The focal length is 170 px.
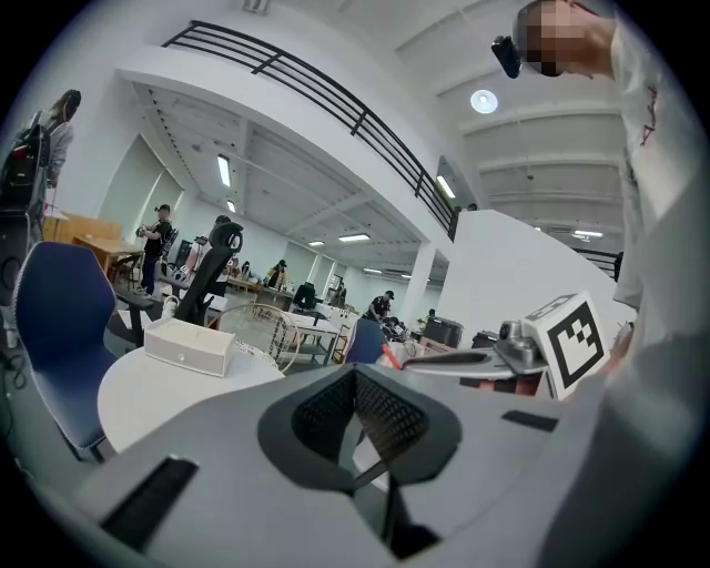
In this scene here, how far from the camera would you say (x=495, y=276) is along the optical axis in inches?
107.69

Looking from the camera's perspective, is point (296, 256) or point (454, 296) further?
point (296, 256)

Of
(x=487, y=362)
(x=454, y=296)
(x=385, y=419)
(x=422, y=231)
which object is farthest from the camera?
(x=454, y=296)

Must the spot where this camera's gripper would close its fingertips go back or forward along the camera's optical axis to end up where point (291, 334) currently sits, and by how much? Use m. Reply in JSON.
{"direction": "forward", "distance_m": 1.663}

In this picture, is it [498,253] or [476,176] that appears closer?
[498,253]

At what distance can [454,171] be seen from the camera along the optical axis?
356.1 centimetres

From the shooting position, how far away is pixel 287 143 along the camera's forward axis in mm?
1836

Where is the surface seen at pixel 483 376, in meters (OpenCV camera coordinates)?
(0.108, 0.078, 0.109)

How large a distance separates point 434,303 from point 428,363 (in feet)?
17.770

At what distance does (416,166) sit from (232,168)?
12.039 feet

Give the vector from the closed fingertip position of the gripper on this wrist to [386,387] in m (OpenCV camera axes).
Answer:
(0.009, 0.000, -0.033)

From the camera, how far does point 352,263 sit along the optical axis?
5141 millimetres

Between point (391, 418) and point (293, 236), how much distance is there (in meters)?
5.865

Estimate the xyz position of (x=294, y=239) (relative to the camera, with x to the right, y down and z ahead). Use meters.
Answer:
(-1.944, -1.467, 5.271)

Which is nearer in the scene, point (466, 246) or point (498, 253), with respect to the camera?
point (498, 253)

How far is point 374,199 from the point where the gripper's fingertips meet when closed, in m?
2.480

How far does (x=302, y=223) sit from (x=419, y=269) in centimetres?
352.6

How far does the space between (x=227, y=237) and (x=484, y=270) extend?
3.964 meters

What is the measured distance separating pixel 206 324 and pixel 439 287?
18.202ft

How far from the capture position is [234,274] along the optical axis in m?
4.835

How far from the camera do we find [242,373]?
409 mm

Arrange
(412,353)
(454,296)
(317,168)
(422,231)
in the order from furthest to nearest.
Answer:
(454,296) → (422,231) → (317,168) → (412,353)

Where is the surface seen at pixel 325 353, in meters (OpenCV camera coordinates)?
(-0.367, 0.925, 2.100)

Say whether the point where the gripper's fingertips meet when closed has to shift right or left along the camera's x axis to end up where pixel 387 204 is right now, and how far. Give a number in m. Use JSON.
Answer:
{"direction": "right", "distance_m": 0.485}

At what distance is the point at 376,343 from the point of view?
1391 mm

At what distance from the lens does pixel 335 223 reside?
4.182 m

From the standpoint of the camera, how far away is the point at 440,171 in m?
3.621
